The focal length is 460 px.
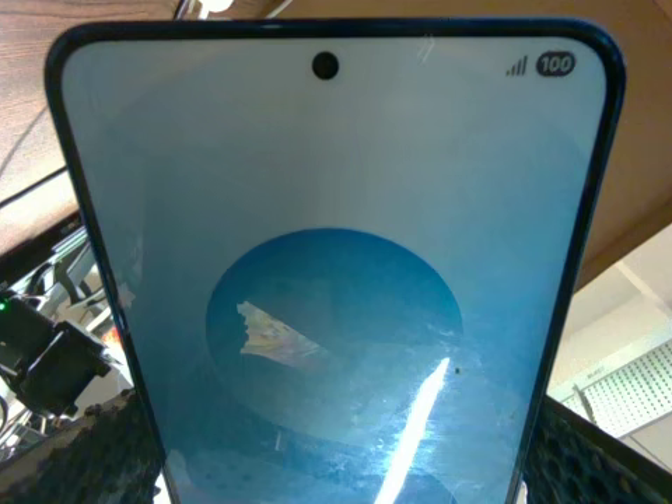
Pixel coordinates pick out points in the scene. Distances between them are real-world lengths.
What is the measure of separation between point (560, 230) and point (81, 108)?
0.240ft

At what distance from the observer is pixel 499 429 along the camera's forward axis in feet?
0.288

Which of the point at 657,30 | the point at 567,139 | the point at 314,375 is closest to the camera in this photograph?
the point at 567,139

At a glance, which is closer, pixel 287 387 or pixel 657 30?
pixel 287 387

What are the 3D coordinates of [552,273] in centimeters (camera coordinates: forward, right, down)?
(7.2, 3.5, 0.4)

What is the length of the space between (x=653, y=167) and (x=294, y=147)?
3.040ft

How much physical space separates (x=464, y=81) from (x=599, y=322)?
286.0 cm

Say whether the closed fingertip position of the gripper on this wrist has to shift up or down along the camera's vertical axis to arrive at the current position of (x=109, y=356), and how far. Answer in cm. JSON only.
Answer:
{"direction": "down", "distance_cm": 7.7}

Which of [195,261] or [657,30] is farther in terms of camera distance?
[657,30]

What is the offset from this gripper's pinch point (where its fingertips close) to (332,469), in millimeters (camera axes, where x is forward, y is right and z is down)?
(0, -3, 12)

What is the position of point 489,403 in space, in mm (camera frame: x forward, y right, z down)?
(85, 29, 29)

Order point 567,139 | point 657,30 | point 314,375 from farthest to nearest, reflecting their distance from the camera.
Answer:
point 657,30, point 314,375, point 567,139

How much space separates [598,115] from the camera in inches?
2.40

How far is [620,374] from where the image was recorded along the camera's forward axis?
90.62 inches

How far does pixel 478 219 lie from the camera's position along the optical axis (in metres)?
0.070

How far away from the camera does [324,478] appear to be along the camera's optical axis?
96 mm

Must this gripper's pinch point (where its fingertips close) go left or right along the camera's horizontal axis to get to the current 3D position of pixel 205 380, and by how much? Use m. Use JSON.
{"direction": "left", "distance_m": 0.027}

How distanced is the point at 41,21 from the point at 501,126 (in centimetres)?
32.8

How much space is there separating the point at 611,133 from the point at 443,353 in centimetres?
4.4

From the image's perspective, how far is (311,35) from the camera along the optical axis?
6.0 centimetres

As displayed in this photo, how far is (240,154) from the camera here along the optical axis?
68mm

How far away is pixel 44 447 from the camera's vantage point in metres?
0.067

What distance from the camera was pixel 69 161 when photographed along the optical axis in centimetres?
7.0

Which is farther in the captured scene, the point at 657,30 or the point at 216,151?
the point at 657,30

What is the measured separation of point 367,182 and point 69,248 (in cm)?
62.7

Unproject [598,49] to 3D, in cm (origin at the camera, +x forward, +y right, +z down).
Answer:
(5.7, 3.4, -2.6)

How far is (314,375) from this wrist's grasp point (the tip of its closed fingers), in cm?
1.6
